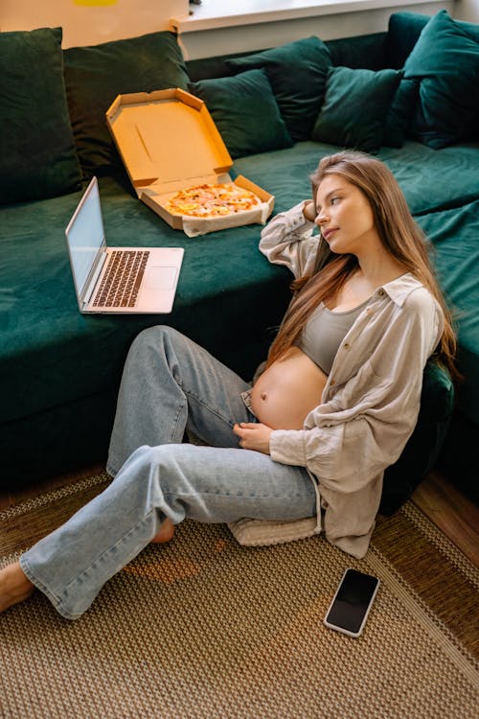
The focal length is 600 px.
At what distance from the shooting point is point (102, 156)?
2254 millimetres

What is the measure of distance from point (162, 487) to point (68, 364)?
45 centimetres

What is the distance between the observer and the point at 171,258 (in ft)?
5.83

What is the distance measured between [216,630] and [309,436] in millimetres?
488

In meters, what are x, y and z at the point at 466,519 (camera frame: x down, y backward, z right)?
(0.43, -1.63, 0.61)

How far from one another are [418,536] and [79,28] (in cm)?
216

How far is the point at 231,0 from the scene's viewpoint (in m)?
2.78

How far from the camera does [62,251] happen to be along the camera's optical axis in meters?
1.82

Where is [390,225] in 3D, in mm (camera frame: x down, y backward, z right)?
(-301, -1361, 340)

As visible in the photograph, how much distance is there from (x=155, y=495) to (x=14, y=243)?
102cm

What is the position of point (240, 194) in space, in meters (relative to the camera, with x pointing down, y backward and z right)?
(-0.56, -2.06, 0.00)

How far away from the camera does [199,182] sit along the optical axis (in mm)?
2150

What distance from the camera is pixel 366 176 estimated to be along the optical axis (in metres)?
1.35

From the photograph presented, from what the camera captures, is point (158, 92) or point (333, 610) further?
point (158, 92)

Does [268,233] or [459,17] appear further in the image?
[459,17]

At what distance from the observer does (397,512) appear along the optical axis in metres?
1.64

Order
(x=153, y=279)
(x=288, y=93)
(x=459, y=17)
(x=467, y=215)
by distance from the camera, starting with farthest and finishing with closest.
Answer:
(x=459, y=17) → (x=288, y=93) → (x=467, y=215) → (x=153, y=279)

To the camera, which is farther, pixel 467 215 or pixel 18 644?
pixel 467 215

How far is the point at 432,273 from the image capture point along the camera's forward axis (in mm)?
1416

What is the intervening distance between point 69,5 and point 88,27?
101 millimetres

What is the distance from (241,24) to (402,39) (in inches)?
31.8

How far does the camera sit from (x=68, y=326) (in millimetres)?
1521

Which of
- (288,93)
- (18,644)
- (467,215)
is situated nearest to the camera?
(18,644)
